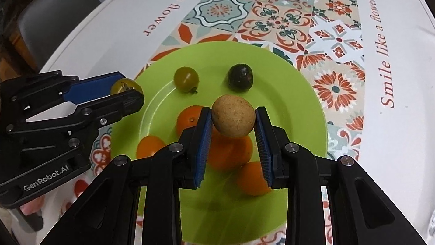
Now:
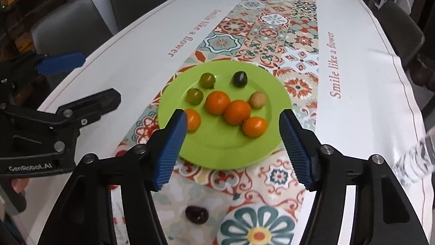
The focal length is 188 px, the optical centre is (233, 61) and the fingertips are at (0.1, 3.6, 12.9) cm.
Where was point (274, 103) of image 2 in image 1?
[296, 122]
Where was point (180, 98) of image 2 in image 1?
[144, 113]
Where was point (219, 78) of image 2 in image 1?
[205, 76]
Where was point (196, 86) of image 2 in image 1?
[168, 90]
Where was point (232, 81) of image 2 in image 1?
[227, 81]
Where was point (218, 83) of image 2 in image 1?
[203, 83]
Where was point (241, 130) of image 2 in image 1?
[234, 182]
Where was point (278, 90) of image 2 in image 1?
[304, 96]
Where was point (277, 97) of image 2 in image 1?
[301, 111]
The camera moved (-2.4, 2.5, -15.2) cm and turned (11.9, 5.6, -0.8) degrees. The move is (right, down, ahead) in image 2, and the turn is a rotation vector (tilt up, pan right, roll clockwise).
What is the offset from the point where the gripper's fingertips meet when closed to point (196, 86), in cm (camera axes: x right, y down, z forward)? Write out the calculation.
Match in image 1: (168, 90)
Lens distortion: small
Without the rotation = (168, 90) rotated by (-11.9, -5.6, 0.8) degrees = (141, 133)
Shift in x = 141 - 196 = -55 px
Pixels from centre = 141 - 233 = -92 px
Depth = (focal length * move right - pixels from centre * move ahead) / shift = (188 * (-2.4) - (-92) * (-15.2)) / (-55) = (-451.2 - 1398.4) / (-55) = -1849.6 / (-55) = 33.6 cm
Right of the camera ≈ -6.8 cm
Down from the camera ≈ 4.6 cm
Offset = (right, down, depth) - fingertips = (-6.8, 4.6, 33.6) - (0.1, 3.6, 12.9) = (-6.9, 1.0, 20.7) cm
Would closing now pinch that exact spot? no
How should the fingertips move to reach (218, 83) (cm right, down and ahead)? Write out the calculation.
Match in image 1: (203, 83)
Lens distortion: small
Without the rotation = (203, 83) rotated by (-11.9, -5.6, 0.8) degrees = (181, 125)
Shift in y = 125 - 83 = 42 px
Pixels from centre = 125 - 61 = 64 px
Depth = (focal length * move down - pixels from centre * move ahead) / shift = (188 * 2.5 - 64 * (-15.2)) / 42 = (470 - (-972.8)) / 42 = 1442.8 / 42 = 34.4 cm
Right of the camera = (x - centre x) * depth / focal length = (218 - 233) * 34.4 / 188 = -2.7 cm
Down from the camera = (y - centre y) * depth / focal length = (83 - 61) * 34.4 / 188 = 4.0 cm
Offset = (right, down, depth) - fingertips = (-2.7, 4.0, 34.4) - (0.1, 3.6, 12.9) = (-2.8, 0.4, 21.5) cm
Would closing now pinch that exact spot? no
